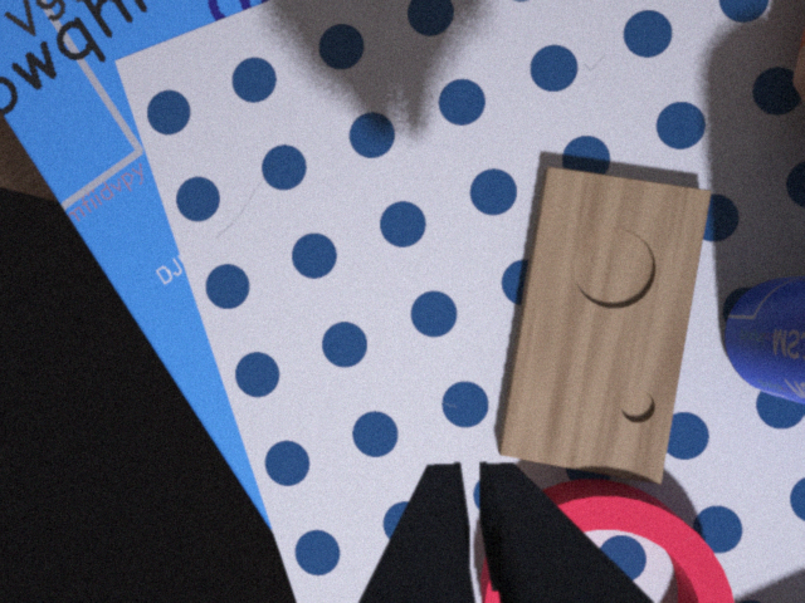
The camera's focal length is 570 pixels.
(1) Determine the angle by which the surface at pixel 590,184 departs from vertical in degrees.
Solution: 90
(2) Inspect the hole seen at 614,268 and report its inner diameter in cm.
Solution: 3.6
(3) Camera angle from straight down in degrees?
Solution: 4
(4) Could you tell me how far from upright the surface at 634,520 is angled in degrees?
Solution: 90
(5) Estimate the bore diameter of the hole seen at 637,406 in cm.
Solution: 1.5
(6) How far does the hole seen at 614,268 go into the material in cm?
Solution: 0.3
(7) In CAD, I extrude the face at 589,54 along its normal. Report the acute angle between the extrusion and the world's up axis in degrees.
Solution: 0
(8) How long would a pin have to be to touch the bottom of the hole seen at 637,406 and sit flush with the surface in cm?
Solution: 0.3
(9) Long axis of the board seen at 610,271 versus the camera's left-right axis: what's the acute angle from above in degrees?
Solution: 81
